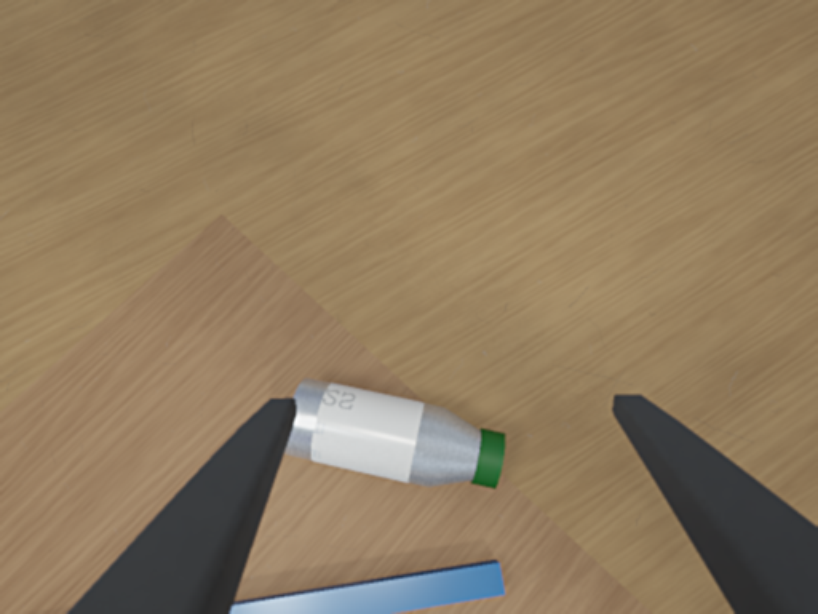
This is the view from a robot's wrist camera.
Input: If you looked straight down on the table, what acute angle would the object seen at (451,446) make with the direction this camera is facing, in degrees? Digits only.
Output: 75
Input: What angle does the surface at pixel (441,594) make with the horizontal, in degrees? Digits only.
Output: 0
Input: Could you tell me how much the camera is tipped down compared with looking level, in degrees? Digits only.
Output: 73
